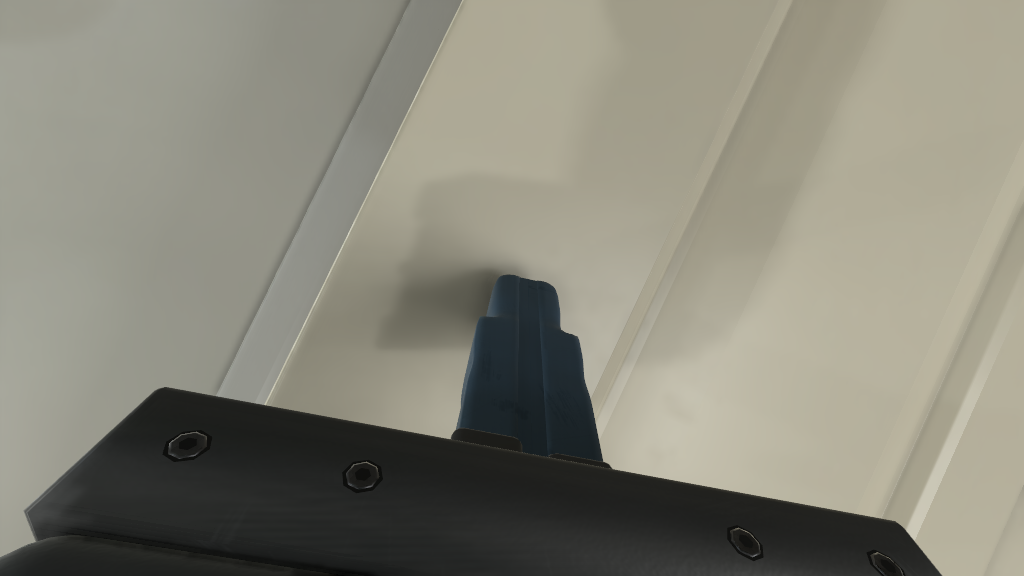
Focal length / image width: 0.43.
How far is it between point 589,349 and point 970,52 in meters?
0.249

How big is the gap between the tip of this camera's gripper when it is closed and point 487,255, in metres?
0.020

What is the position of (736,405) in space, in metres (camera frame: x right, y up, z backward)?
(0.101, -0.053, -0.206)

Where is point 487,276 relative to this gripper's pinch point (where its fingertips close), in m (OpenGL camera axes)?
(-0.011, 0.009, -0.001)

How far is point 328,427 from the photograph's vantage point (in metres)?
0.061

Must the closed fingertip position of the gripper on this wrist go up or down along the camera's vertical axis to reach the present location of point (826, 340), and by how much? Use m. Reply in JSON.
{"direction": "down", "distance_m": 0.020}

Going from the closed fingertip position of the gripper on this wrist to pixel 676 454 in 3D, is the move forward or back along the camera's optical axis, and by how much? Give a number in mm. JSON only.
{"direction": "forward", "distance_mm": 45}

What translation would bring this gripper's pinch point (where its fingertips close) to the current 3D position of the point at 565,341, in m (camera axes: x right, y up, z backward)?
(0.011, -0.009, 0.035)

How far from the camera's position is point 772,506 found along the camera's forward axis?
0.067 metres

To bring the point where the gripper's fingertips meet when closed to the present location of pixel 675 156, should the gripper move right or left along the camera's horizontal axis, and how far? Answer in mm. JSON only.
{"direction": "right", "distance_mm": 59}

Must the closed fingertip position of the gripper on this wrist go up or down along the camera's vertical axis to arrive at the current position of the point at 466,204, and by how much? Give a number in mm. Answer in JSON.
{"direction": "up", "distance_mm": 32}

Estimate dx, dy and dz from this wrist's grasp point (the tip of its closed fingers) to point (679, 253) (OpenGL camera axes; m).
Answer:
(0.068, 0.020, -0.041)

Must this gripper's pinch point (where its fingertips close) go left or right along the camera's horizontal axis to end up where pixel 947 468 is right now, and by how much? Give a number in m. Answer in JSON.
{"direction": "right", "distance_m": 0.248}

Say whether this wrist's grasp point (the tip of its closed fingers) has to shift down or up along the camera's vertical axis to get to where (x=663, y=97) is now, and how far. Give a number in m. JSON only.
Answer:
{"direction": "up", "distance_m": 0.075}

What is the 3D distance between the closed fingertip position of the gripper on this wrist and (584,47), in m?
0.089

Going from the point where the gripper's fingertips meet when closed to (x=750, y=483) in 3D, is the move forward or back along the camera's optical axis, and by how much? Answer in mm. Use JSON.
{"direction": "forward", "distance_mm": 63}

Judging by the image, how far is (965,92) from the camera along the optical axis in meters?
0.229

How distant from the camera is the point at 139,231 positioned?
0.331m

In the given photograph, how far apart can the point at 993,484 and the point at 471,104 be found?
385 millimetres

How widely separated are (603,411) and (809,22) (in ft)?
0.626
